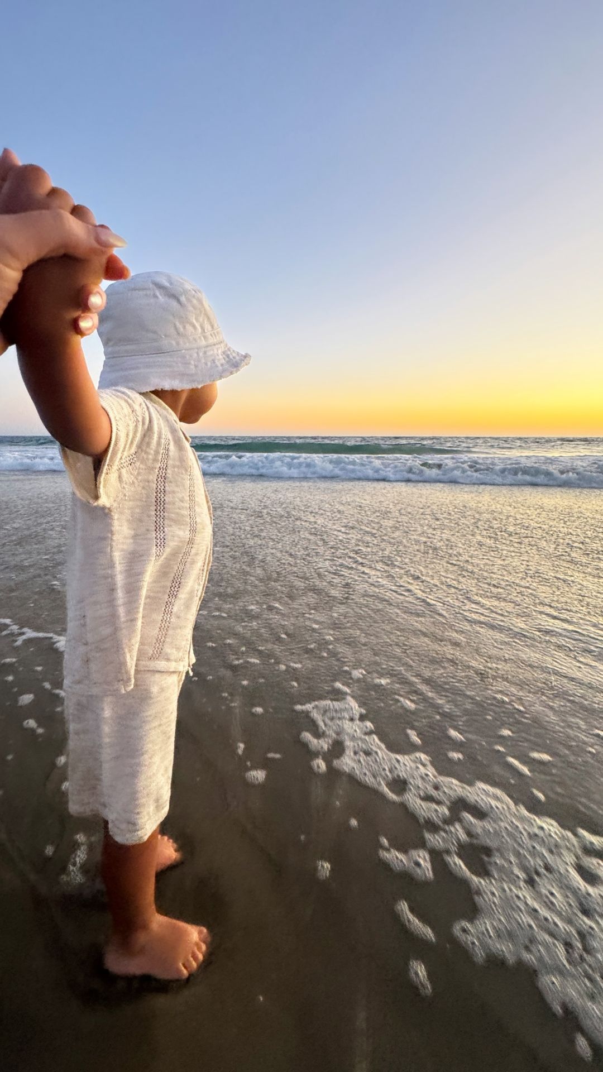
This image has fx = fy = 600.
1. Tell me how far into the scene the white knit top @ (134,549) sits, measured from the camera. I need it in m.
around 0.677 m
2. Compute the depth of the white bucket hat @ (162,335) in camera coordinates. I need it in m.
around 0.736 m
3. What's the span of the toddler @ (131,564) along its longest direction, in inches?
around 31.6 in
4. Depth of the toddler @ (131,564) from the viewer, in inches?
around 26.6 in
